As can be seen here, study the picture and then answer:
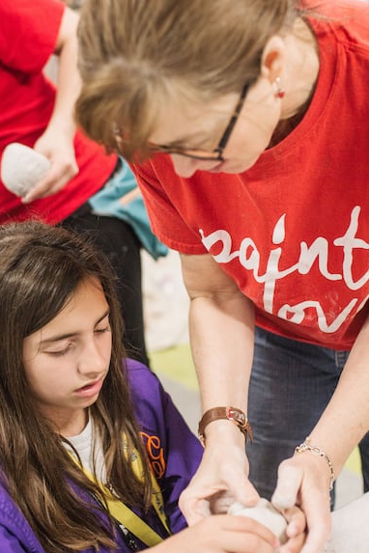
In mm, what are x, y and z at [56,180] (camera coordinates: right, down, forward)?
(-243, -182, 1616)

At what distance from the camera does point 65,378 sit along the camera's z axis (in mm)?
1152

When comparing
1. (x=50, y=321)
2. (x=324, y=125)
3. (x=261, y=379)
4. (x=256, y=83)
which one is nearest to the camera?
(x=256, y=83)

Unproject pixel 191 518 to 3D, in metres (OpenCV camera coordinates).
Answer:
(0.01, 0.28, 1.00)

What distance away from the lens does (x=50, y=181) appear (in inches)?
63.1

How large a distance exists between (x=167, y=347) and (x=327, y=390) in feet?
5.41

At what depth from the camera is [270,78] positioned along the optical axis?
82cm

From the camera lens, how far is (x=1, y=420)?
1.14 metres

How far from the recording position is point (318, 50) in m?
0.93

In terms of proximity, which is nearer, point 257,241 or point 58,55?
point 257,241

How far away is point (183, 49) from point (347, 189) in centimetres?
34

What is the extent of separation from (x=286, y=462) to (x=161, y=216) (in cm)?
38

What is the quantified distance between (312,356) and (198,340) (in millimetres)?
215

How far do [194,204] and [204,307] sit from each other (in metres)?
0.20

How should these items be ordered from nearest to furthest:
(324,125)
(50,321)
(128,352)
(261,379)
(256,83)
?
1. (256,83)
2. (324,125)
3. (50,321)
4. (261,379)
5. (128,352)

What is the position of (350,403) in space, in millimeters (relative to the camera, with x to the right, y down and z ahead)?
(202, 156, 1045)

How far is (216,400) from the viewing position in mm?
1153

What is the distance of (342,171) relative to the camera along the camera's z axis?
3.24ft

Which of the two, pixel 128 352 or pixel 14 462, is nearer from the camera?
pixel 14 462

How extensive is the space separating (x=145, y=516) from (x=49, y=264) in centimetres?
40

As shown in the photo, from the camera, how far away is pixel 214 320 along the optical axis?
1226 millimetres

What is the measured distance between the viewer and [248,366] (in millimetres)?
1237

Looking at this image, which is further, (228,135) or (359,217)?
(359,217)
